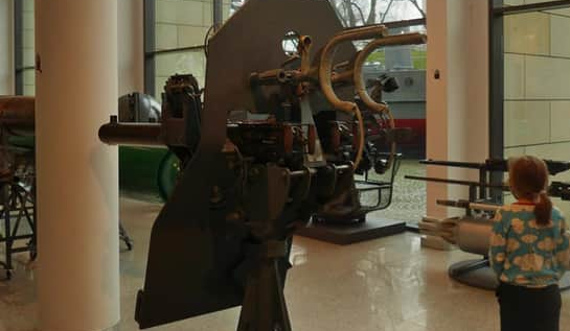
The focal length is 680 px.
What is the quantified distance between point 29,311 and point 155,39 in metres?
6.50

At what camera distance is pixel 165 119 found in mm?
2219

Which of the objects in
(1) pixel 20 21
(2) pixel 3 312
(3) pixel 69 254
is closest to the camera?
(3) pixel 69 254

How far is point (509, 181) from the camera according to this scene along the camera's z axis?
8.37 feet

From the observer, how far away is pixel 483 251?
14.8 ft

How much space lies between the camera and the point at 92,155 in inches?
130

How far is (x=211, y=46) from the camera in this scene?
212cm

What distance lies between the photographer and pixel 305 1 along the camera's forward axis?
2373 millimetres

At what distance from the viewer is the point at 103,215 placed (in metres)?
3.36

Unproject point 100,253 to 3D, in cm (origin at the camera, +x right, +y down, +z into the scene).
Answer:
(-91, 44, 338)

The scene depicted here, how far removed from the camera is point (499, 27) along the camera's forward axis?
19.1 feet

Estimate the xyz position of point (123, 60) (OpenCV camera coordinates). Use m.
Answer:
(-2.37, -1.56, 9.96)

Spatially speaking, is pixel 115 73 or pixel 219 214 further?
pixel 115 73

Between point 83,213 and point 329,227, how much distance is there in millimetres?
3277

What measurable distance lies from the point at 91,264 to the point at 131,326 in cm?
58

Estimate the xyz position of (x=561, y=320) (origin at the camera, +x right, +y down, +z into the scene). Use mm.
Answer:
(1539, 862, 3835)

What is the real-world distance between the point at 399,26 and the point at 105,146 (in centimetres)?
396

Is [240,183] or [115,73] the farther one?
[115,73]

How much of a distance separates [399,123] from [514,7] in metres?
1.80

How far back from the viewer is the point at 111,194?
340 centimetres

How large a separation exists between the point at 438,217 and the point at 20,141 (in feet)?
12.7

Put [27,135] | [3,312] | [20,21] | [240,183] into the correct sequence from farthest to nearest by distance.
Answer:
[20,21]
[27,135]
[3,312]
[240,183]

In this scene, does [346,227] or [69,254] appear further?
[346,227]
